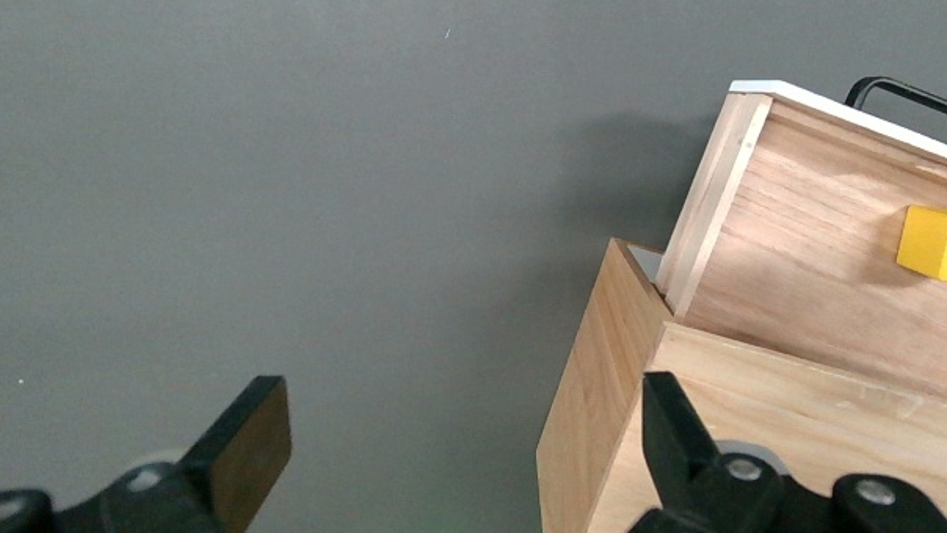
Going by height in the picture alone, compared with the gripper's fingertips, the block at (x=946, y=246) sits higher.
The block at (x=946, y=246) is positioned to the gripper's right.
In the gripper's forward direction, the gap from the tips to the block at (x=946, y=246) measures 28 cm.
